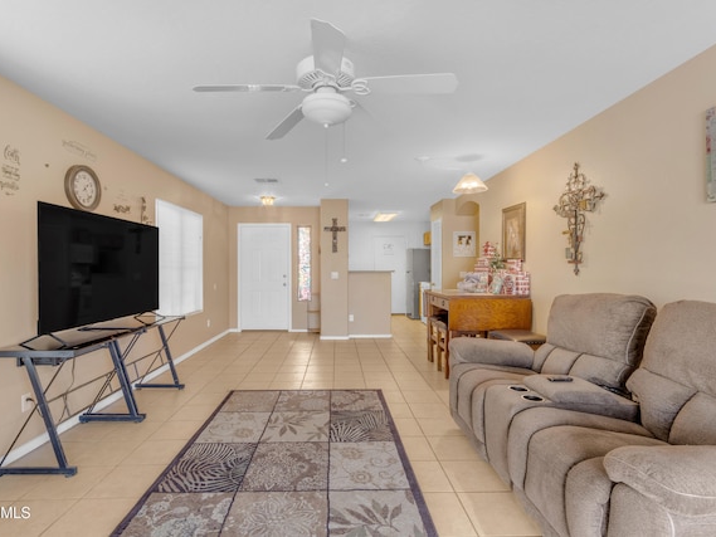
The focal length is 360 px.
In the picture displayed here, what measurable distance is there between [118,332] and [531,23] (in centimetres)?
325

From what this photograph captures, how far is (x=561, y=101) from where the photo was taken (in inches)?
103

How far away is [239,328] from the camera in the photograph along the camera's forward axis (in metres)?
6.76

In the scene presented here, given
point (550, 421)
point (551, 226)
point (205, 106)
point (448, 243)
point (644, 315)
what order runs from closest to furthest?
point (550, 421), point (644, 315), point (205, 106), point (551, 226), point (448, 243)

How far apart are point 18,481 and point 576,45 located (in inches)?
155

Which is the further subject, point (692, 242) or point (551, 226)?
point (551, 226)

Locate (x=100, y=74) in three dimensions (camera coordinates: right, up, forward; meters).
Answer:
(-1.56, 1.17, 2.12)

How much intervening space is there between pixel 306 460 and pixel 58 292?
73.5 inches

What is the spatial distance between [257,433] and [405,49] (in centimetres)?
269

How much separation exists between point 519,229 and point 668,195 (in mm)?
1738

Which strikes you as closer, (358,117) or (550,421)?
(550,421)

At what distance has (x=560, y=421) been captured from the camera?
1.75m

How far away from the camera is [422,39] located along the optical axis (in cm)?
187

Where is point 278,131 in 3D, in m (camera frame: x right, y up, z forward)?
(-0.50, 0.86, 2.26)

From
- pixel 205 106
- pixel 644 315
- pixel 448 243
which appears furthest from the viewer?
pixel 448 243

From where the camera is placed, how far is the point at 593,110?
2766 millimetres

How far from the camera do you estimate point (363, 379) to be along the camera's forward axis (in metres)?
3.98

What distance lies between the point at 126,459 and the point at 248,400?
1128 millimetres

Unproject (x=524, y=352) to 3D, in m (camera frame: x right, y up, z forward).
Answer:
(1.21, -0.62, 2.70)

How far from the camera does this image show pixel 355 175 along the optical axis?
458cm

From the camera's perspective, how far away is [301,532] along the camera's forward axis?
167cm

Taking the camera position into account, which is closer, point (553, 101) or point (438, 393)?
point (553, 101)

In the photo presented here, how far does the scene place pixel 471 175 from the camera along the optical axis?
3.62 metres
